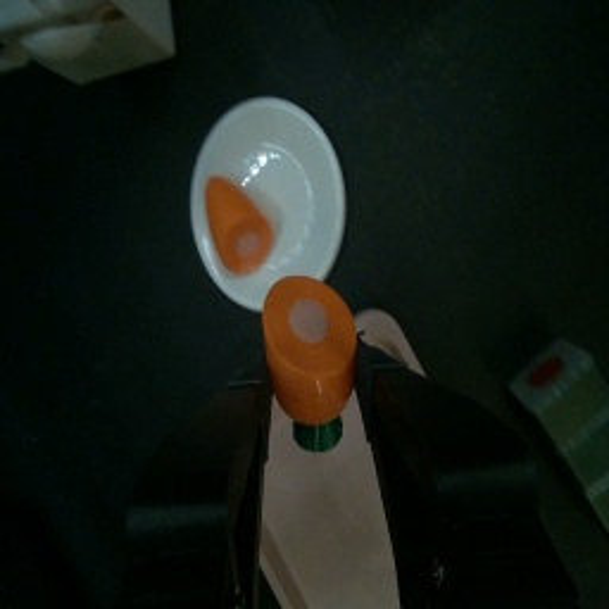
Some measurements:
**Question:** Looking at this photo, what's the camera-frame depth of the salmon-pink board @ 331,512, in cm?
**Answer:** That's 28.7 centimeters.

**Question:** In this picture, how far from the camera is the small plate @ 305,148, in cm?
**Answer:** Estimated at 26.2 centimeters.

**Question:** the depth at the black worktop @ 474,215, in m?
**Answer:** 0.257 meters.

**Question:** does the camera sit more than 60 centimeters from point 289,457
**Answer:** no

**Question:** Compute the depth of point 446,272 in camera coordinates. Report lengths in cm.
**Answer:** It's roughly 26.4 centimeters from the lens.

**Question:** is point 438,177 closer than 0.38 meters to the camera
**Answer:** yes

